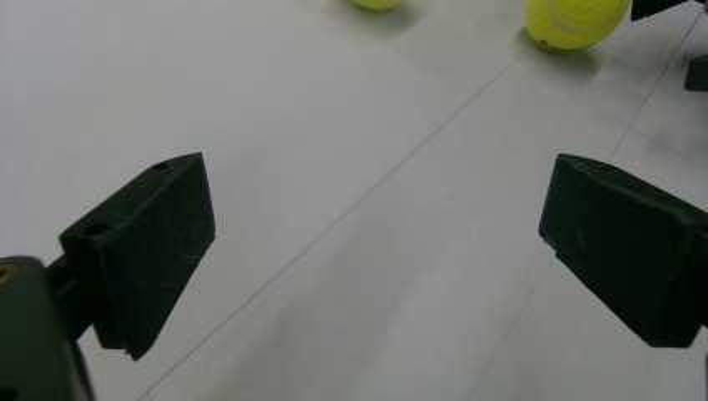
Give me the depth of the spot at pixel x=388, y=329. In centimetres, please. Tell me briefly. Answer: Close to 15.5 cm.
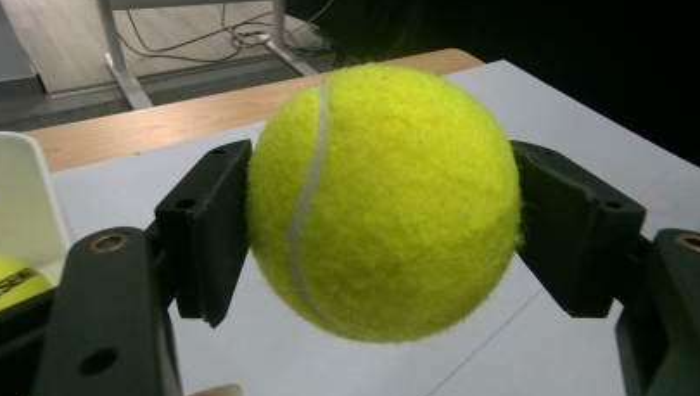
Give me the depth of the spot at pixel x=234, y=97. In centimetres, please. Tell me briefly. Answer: Close to 47.1 cm.
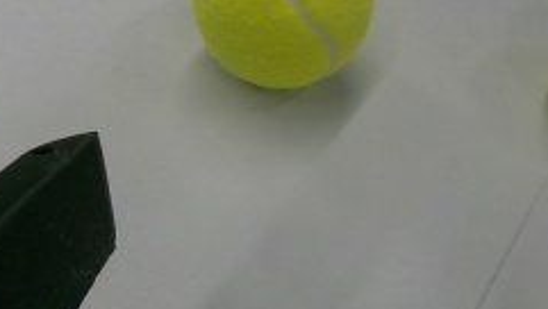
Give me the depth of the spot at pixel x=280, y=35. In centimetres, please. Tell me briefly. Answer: Close to 16.3 cm.
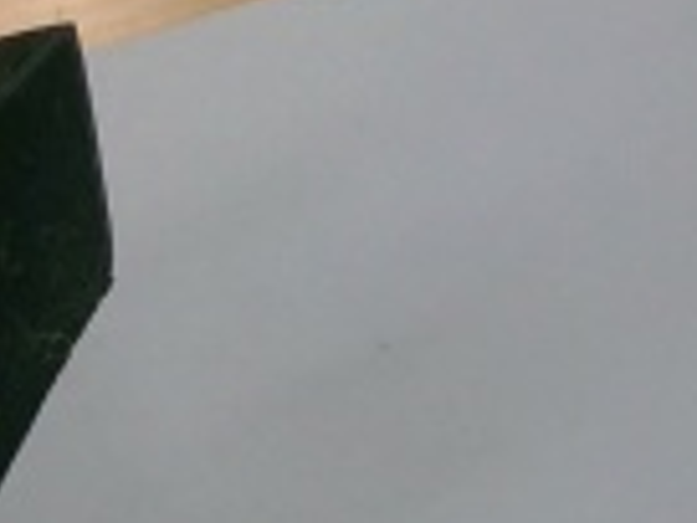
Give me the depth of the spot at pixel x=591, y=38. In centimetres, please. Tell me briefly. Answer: Close to 37.3 cm.
